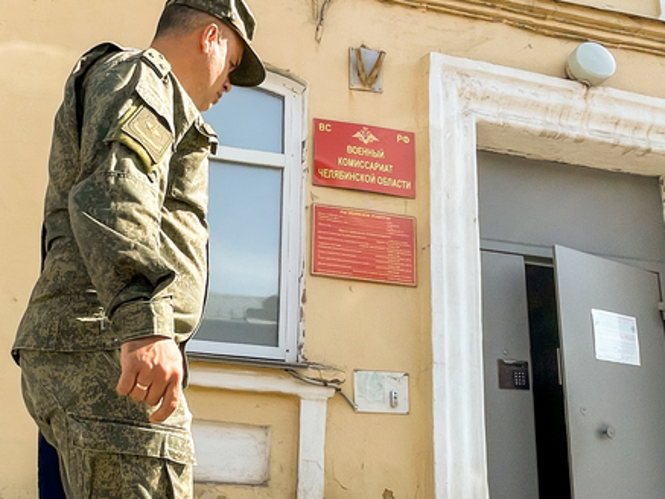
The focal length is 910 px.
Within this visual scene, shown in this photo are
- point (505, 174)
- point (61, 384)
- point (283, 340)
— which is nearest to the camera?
point (61, 384)

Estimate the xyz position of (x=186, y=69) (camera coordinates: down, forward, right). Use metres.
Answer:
(-0.51, 2.59, -0.41)

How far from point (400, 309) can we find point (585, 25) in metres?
2.45

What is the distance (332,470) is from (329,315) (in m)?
0.83

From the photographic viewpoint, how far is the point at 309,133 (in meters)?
5.30

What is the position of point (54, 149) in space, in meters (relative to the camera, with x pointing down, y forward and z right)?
(-0.26, 2.39, -0.71)

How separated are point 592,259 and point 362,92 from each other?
1.80 metres

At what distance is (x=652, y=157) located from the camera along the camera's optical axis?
604cm

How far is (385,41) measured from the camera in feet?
18.4

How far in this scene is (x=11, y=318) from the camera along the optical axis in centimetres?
457

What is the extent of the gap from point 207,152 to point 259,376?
243 cm

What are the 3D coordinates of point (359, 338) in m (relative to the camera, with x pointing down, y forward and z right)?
(0.49, 4.96, 0.15)

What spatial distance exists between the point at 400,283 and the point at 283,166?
3.23ft

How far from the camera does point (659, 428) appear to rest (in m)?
5.61

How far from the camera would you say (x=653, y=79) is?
6.08 metres

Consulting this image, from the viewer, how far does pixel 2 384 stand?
176 inches

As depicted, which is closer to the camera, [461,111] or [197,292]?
[197,292]

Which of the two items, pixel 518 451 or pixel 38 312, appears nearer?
pixel 38 312

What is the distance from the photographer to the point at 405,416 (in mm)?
4893

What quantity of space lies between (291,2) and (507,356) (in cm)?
253

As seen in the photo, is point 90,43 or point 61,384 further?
point 90,43

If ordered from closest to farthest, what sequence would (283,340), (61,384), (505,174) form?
(61,384) → (283,340) → (505,174)

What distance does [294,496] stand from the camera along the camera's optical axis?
15.3ft
